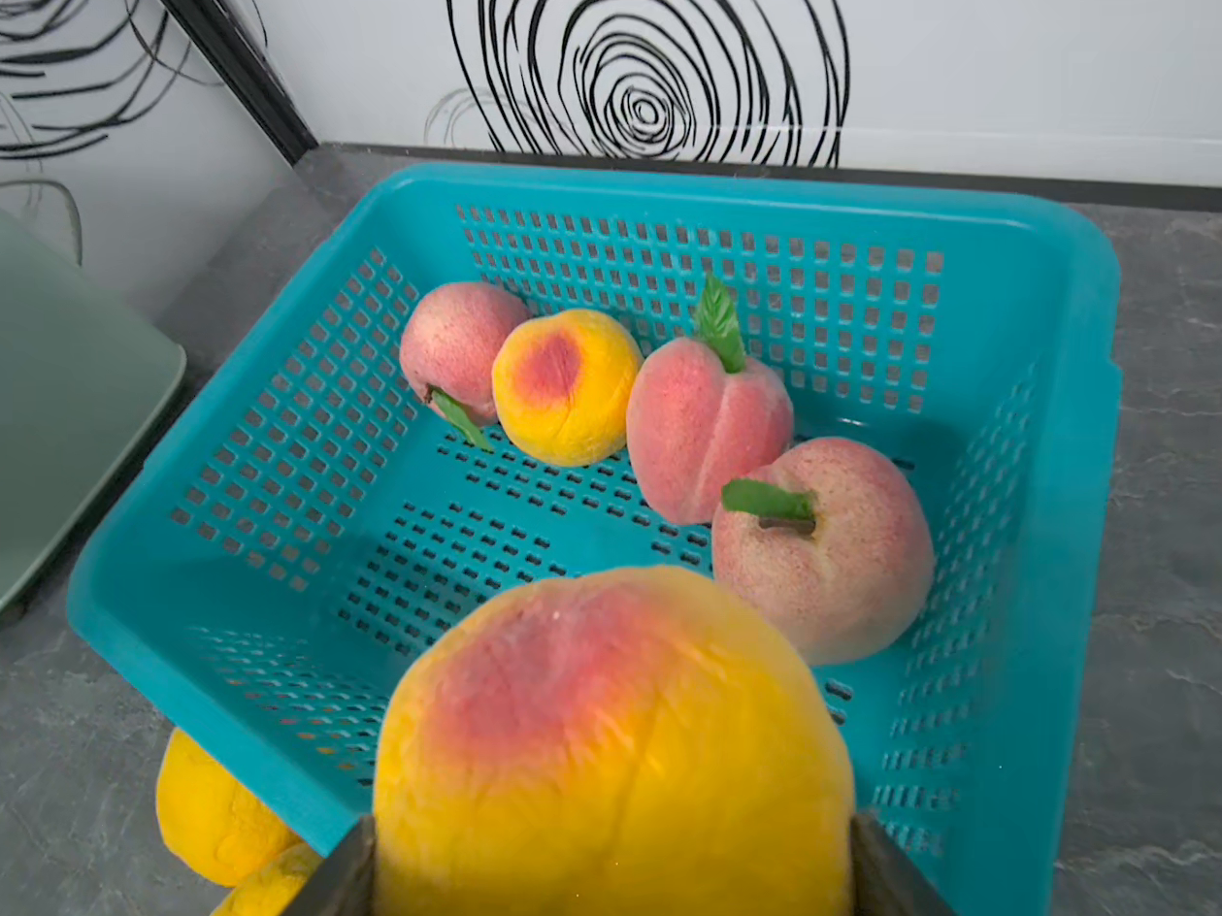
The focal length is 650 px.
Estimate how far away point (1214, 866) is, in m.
0.202
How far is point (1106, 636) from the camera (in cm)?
24.2
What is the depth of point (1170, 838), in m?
0.208
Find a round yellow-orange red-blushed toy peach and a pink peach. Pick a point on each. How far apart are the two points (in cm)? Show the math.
Round yellow-orange red-blushed toy peach: at (617, 777), depth ≈ 7.8 cm
Pink peach: at (708, 418), depth ≈ 25.8 cm
Gap across the image ≈ 5.3 cm
Depth gap = 25.8 − 7.8 = 18.0 cm
Straight-line distance = √(gap across the image² + depth gap²) = √(5.3² + 18.0²) = 18.8 cm
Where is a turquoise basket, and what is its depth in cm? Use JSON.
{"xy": [313, 531], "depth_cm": 35.2}
